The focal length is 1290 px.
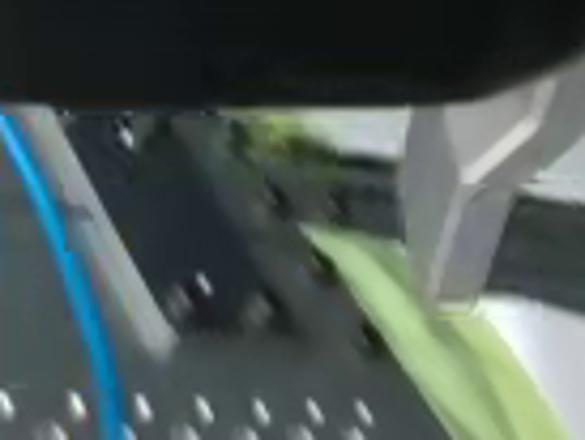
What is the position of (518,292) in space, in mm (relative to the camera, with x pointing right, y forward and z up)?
(82, 496, -27)

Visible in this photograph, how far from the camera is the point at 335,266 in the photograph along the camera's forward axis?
42.1cm

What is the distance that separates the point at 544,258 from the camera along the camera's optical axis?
53.9 centimetres

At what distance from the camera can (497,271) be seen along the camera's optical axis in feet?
1.646

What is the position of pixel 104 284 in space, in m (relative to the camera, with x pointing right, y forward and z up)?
(-0.049, 0.341, -0.017)

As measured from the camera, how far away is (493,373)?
1.374 feet

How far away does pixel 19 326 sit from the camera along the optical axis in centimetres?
30.7

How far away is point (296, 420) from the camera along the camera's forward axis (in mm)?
345

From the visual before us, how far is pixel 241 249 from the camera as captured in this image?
1.277ft

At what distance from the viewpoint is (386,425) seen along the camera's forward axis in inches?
14.54

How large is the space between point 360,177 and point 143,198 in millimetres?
132

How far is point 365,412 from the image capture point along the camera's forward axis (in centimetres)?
36.9

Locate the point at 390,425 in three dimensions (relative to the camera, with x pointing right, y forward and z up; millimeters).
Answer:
(27, 370, -57)
